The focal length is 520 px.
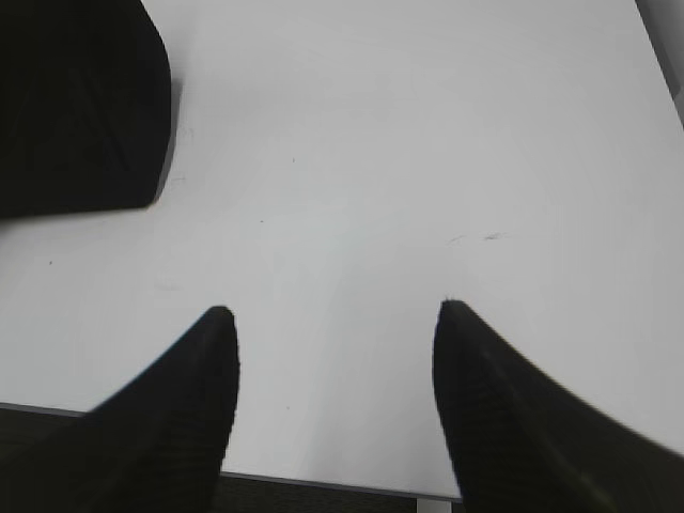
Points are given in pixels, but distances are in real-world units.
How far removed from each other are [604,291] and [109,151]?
36.1 centimetres

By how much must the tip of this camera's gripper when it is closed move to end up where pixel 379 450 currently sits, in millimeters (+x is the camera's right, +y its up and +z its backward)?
(23, -105, -200)

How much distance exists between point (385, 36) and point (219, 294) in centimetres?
31.7

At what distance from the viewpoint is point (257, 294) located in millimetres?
377

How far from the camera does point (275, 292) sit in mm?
378

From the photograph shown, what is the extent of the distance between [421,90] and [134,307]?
12.30 inches

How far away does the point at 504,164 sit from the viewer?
443mm

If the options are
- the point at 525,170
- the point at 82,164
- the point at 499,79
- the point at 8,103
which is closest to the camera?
the point at 8,103

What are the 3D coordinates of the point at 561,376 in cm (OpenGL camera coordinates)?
(14.3, -9.2, -34.7)

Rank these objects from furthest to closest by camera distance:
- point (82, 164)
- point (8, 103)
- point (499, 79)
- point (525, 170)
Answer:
1. point (499, 79)
2. point (525, 170)
3. point (82, 164)
4. point (8, 103)

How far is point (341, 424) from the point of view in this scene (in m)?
0.329

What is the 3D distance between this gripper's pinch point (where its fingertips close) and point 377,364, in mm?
237

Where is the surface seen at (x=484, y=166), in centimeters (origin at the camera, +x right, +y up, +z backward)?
(11.8, 6.0, -44.2)

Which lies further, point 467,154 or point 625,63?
point 625,63

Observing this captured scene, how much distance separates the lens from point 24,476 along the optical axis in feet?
0.199

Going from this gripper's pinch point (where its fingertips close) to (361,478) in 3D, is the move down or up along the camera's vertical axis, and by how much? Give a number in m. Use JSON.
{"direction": "down", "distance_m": 0.118}

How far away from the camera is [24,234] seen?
0.403 m

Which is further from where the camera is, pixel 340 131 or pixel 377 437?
pixel 340 131

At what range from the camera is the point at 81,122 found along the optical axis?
13.44 inches

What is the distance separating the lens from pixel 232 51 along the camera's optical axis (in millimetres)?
518

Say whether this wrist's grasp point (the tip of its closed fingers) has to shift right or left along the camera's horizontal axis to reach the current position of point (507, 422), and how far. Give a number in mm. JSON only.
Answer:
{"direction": "right", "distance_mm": 26}

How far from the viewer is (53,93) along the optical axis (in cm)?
32.5

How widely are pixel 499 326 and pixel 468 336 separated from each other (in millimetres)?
281

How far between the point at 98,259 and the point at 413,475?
26.7 cm

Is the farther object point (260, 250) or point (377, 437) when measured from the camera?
point (260, 250)

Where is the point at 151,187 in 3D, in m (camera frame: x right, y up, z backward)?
(-0.149, 0.038, -0.408)

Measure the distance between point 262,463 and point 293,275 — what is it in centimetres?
12.8
